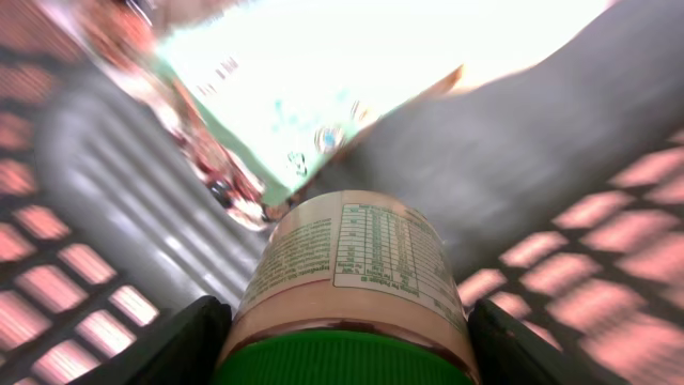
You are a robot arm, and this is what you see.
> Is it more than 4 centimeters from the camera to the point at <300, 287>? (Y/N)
Y.
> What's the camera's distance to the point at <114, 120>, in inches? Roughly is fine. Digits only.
8
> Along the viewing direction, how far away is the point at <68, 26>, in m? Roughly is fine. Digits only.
0.14
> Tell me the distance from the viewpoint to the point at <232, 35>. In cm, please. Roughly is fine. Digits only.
13
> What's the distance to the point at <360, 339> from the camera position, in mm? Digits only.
64
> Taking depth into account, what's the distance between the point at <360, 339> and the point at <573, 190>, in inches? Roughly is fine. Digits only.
7
